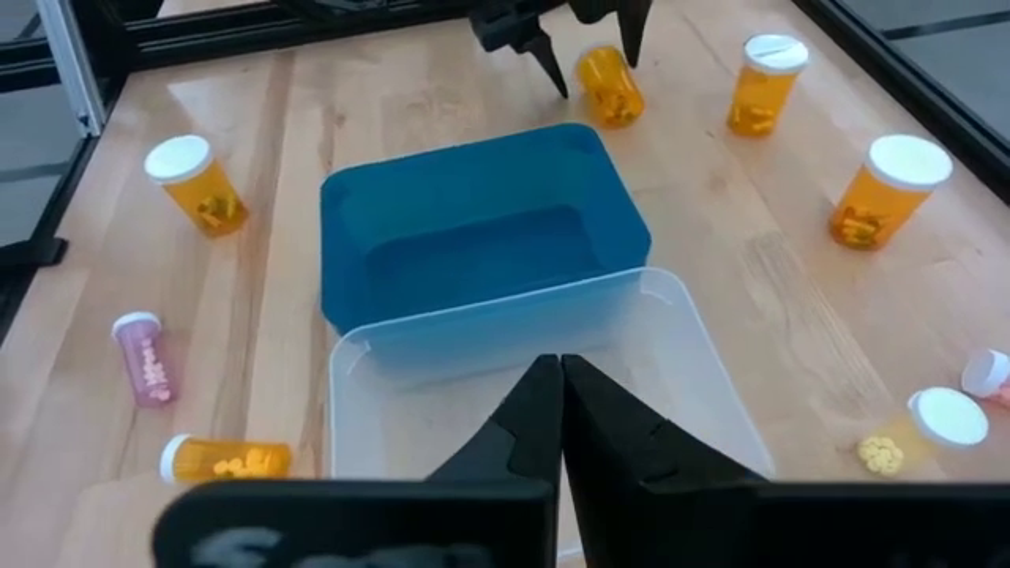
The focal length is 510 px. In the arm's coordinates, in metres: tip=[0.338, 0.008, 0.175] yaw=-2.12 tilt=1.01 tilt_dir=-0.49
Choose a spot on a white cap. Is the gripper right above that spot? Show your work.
White cap: pixel (909, 164)
Spot straight below the gripper: (565, 542)
Gap right in the picture ≈ 0.219 m
Gap up in the picture ≈ 0.189 m
Picture right, in the arm's axes = (cos(yaw), sin(yaw)) = (cos(-2.12), sin(-2.12)) = (-0.522, -0.853)
Picture up, in the arm's axes = (-sin(yaw), cos(yaw)) = (0.853, -0.522)
Move = gap right × picture right + gap up × picture up = 0.219 × (-0.522, -0.853) + 0.189 × (0.853, -0.522) = (0.047, -0.285) m
Goal = tip + move = (0.338, 0.008) + (0.047, -0.285) = (0.385, -0.277) m
Distance to move = √(0.047² + (-0.285)²) = 0.289 m
Lined up (within 0.02 m)? 0.289 ≥ 0.02, so no
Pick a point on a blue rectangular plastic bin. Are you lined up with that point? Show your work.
Blue rectangular plastic bin: pixel (499, 218)
Spot straight below the gripper: (565, 542)
Gap right in the picture ≈ -0.035 m
Gap up in the picture ≈ 0.224 m
Picture right, in the arm's axes = (cos(yaw), sin(yaw)) = (cos(-2.12), sin(-2.12)) = (-0.522, -0.853)
Picture up, in the arm's axes = (-sin(yaw), cos(yaw)) = (0.853, -0.522)
Move = gap right × picture right + gap up × picture up = -0.035 × (-0.522, -0.853) + 0.224 × (0.853, -0.522) = (0.209, -0.087) m
Goal = tip + move = (0.338, 0.008) + (0.209, -0.087) = (0.547, -0.079) m
Distance to move = √(0.209² + (-0.087)²) = 0.226 m
Lined up (within 0.02 m)? 0.226 ≥ 0.02, so no
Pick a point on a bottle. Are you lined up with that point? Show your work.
Bottle: pixel (183, 168)
Spot straight below the gripper: (565, 542)
Gap right in the picture ≈ -0.248 m
Gap up in the picture ≈ 0.228 m
Picture right, in the arm's axes = (cos(yaw), sin(yaw)) = (cos(-2.12), sin(-2.12)) = (-0.522, -0.853)
Picture up, in the arm's axes = (-sin(yaw), cos(yaw)) = (0.853, -0.522)
Move = gap right × picture right + gap up × picture up = -0.248 × (-0.522, -0.853) + 0.228 × (0.853, -0.522) = (0.324, 0.093) m
Goal = tip + move = (0.338, 0.008) + (0.324, 0.093) = (0.662, 0.101) m
Distance to move = √(0.324² + 0.093²) = 0.337 m
Lined up (within 0.02 m)? 0.337 ≥ 0.02, so no
